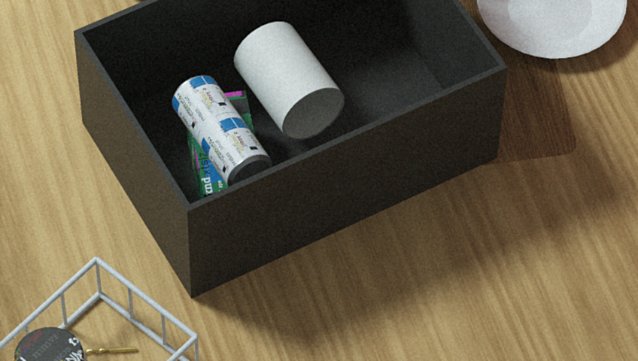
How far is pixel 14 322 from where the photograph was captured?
2988 millimetres

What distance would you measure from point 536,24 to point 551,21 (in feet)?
0.059

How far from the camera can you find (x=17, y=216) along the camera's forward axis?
3062 millimetres

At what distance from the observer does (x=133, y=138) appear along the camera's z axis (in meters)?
2.944

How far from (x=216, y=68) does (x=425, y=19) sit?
0.244m

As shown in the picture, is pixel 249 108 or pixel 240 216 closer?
pixel 240 216

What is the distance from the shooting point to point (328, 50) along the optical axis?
10.456ft

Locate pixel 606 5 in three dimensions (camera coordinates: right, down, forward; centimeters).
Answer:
(32.7, -19.9, 321.7)

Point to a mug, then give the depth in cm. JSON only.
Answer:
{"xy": [289, 80], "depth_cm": 302.4}

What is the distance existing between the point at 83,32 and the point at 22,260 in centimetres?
25.5

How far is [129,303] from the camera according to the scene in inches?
116.49

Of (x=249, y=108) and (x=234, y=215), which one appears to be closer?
(x=234, y=215)

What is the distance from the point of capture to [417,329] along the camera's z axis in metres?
2.989

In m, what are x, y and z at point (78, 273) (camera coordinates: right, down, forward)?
(-0.250, 0.096, 2.934)

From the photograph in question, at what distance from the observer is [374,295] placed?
9.883ft

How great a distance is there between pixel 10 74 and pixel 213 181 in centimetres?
31.2

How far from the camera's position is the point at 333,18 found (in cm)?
321.2
